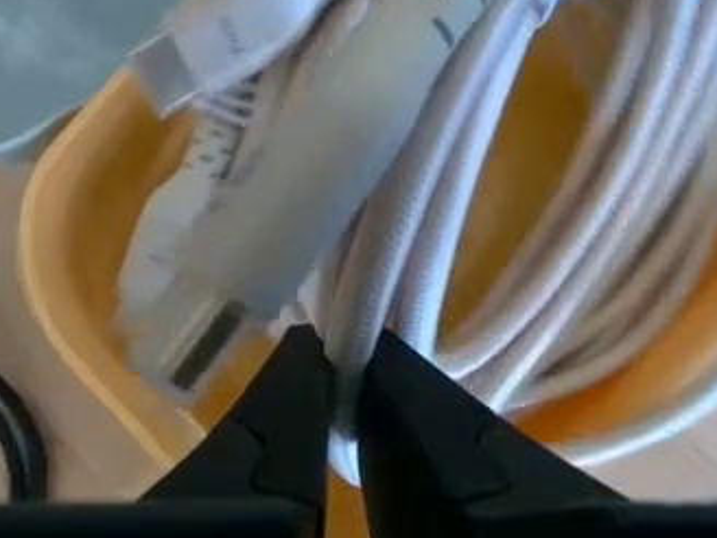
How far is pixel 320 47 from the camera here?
113mm

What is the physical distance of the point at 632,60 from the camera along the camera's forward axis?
0.148m

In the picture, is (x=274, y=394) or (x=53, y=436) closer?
(x=274, y=394)

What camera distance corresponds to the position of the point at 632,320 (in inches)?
6.64

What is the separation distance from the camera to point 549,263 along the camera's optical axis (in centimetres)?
14.5

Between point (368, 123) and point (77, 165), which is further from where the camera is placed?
point (77, 165)

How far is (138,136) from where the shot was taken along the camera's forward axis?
0.512 feet

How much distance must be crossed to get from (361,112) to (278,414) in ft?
0.156

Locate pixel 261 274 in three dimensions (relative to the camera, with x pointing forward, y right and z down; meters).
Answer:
(0.103, -0.014, 0.001)

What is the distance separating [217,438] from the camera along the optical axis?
0.069 m

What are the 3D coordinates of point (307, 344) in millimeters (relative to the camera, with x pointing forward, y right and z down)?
(97, -7, 10)

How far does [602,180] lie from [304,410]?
94mm

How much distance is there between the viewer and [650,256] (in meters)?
0.168

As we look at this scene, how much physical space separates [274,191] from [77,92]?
0.160m

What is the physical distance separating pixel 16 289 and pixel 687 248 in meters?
0.197

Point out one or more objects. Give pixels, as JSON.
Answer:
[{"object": "white cable coil", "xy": [499, 88]}]

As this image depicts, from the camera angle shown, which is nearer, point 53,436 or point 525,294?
point 525,294

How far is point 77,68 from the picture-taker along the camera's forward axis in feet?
0.759
